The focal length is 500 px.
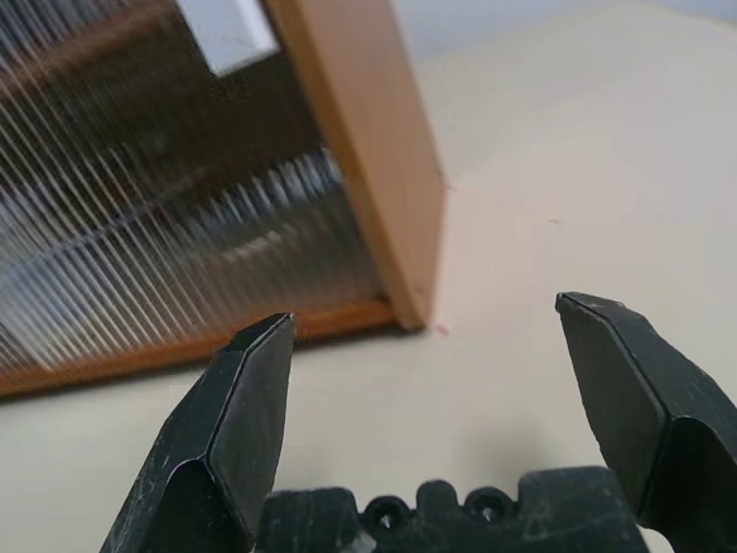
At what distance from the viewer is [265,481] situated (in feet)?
0.27

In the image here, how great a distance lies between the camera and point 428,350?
193 mm

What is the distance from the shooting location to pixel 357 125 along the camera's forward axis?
180 mm

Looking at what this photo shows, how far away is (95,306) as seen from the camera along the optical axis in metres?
0.24

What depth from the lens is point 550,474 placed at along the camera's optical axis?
61 mm

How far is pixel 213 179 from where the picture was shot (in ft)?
0.64

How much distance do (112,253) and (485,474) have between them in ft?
0.59

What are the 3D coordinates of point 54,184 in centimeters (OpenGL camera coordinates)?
(-13.0, 3.8, -20.3)

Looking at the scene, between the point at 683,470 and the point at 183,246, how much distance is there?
7.68 inches

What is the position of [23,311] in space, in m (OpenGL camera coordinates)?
(-0.172, -0.017, -0.243)

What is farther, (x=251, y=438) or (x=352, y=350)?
(x=352, y=350)

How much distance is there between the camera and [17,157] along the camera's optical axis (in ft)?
0.66

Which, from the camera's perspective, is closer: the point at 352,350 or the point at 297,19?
the point at 297,19

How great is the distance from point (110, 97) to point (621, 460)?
7.70 inches

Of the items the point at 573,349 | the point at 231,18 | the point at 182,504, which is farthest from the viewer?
the point at 231,18

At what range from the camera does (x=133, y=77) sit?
175 mm

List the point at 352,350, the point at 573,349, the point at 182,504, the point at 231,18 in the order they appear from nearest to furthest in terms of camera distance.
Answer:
the point at 182,504, the point at 573,349, the point at 231,18, the point at 352,350

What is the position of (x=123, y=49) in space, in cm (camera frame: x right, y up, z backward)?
(-8.5, 7.9, -17.0)

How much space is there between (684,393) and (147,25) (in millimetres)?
183

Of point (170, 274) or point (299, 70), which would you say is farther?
point (170, 274)

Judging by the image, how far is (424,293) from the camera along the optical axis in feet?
0.71

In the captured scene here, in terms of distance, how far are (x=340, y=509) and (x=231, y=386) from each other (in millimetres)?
25

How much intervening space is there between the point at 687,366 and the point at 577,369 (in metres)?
0.03
